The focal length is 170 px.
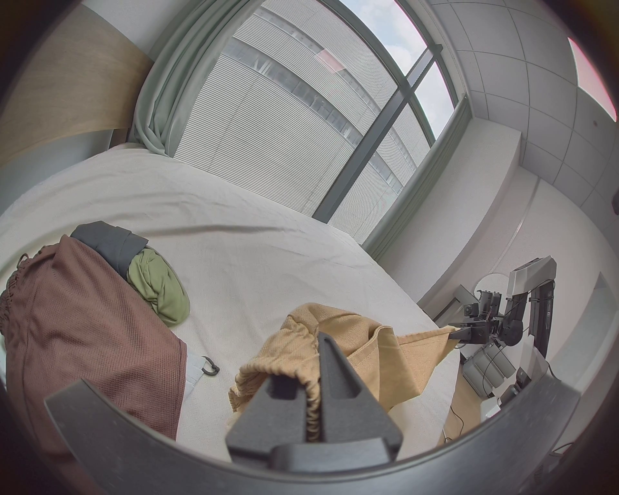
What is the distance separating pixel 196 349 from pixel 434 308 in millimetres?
2845

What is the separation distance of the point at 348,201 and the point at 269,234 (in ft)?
3.714

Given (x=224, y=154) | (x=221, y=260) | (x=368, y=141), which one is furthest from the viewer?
(x=368, y=141)

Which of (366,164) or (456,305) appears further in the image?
(456,305)

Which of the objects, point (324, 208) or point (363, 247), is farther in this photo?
point (363, 247)

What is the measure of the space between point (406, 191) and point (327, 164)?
1007 millimetres

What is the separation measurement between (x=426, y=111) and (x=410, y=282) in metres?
2.055

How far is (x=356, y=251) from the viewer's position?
1278 mm

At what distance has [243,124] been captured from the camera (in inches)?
35.07

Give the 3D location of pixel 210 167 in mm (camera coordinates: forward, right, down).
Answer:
(953, -656, -534)

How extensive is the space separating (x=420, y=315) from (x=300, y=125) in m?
1.532

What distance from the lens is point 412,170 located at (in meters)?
1.691

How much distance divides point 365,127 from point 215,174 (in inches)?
52.29

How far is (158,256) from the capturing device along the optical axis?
0.236 metres

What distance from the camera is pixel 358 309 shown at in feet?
1.794

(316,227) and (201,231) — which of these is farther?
(316,227)

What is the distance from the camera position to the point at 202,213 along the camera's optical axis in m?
0.487

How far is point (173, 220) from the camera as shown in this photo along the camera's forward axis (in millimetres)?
371

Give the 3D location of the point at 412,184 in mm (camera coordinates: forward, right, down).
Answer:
(1637, 1181, -711)

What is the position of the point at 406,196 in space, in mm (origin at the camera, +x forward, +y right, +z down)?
(1697, 1117, -585)

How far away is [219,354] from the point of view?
0.211 meters

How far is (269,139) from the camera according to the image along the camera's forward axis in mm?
1026

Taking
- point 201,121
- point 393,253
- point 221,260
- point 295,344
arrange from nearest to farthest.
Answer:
point 295,344
point 221,260
point 201,121
point 393,253
